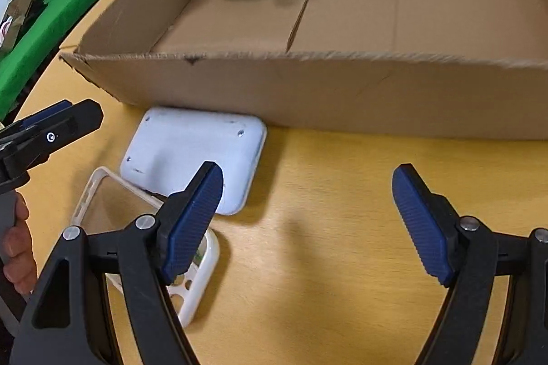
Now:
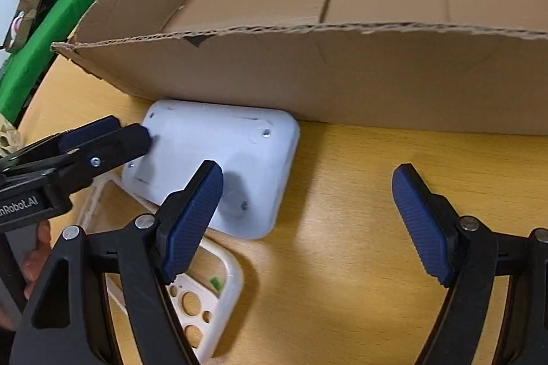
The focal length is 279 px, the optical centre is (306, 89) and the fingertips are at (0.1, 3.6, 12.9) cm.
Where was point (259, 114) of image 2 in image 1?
[235, 118]
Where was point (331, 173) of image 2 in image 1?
[293, 166]
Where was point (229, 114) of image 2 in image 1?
[211, 119]
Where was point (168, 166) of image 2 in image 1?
[161, 161]
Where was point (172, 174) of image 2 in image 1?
[163, 166]
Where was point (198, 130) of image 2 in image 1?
[185, 132]
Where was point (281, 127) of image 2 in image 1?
[252, 129]
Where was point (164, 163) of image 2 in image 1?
[157, 159]
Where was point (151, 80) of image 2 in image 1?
[144, 89]
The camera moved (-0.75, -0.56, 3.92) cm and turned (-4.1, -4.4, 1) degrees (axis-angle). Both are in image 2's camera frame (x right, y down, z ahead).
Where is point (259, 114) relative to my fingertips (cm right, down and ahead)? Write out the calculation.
Match in image 1: (235, 118)
Lens distortion: small
Corrected for the turn = (235, 118) rotated by (4.1, 4.4, -1) degrees = (258, 99)
Shift in y = 99 - 114 = -15 px
Pixels from centre = 99 - 89 = 10 px
Depth = (focal length · move down - pixels from centre · move ahead) / shift = (279 · (-0.56) - 10 · 3.92) / (-15) = (-156.24 - 39.2) / (-15) = -195.44 / (-15) = 13.0 cm
Right of the camera = (x - centre x) · depth / focal length = (259 - 306) · 13.0 / 279 = -2.2 cm
Down from the camera = (y - centre y) · depth / focal length = (114 - 89) · 13.0 / 279 = 1.2 cm
From the fingertips = (right, down, depth) - fingertips = (-2.2, 1.2, 13.0) - (0.1, 3.6, 12.9) = (-2.3, -2.4, 0.1) cm
Between the fingers? no
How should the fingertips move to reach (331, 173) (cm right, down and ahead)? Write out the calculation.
Match in image 1: (293, 166)
Lens distortion: small
Corrected for the turn = (293, 166) rotated by (4.1, 4.4, -1) degrees = (316, 145)
Shift in y = 145 - 173 = -28 px
Pixels from centre = 145 - 89 = 56 px
Depth = (focal length · move down - pixels from centre · move ahead) / shift = (279 · (-0.56) - 56 · 3.92) / (-28) = (-156.24 - 219.52) / (-28) = -375.76 / (-28) = 13.4 cm
Right of the camera ≈ 1.3 cm
Down from the camera ≈ 4.2 cm
From the fingertips = (right, down, depth) - fingertips = (1.3, 4.2, 13.4) - (0.1, 3.6, 12.9) = (1.2, 0.6, 0.5) cm
Between the fingers? yes
